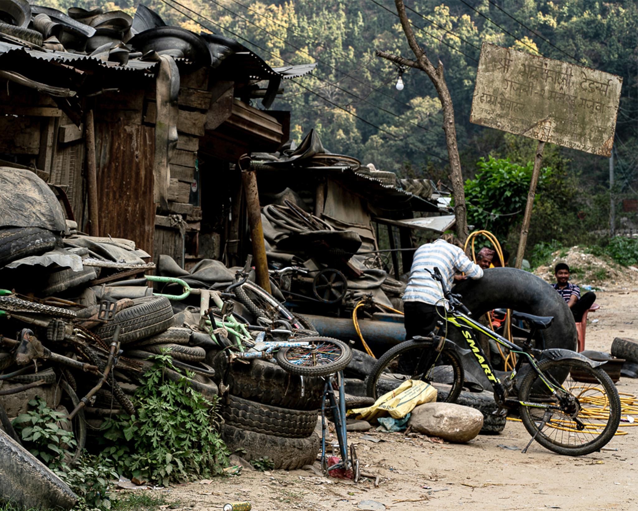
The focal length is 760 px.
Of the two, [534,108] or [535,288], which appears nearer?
[535,288]

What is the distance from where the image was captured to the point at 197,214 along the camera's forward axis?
995cm

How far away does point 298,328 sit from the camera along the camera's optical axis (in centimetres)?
739

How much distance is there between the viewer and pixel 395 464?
614 centimetres

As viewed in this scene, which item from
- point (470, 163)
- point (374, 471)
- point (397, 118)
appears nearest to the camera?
point (374, 471)

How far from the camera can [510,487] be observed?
568cm

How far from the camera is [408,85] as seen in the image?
6256 cm

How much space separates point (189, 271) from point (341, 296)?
95.1 inches

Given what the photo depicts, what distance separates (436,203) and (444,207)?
0.26m

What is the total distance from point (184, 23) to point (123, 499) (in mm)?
59780

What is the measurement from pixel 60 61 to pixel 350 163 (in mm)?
8181

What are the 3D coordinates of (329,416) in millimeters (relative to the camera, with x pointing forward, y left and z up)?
(7031, -100, -1490)

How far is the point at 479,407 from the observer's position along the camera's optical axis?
7.72m

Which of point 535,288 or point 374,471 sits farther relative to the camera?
point 535,288

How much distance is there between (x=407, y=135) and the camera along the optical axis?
189 feet

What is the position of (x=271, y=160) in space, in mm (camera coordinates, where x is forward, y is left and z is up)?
(14500, 916, 1819)

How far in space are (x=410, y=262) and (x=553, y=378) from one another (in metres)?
12.9

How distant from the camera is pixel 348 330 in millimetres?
10672

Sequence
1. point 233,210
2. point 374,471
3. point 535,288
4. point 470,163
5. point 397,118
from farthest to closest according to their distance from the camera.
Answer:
point 397,118
point 470,163
point 233,210
point 535,288
point 374,471

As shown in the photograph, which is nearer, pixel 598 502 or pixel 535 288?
pixel 598 502

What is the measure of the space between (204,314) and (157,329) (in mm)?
918

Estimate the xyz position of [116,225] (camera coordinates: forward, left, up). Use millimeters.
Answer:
(8633, 2310, 337)

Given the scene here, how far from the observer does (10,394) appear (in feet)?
14.8
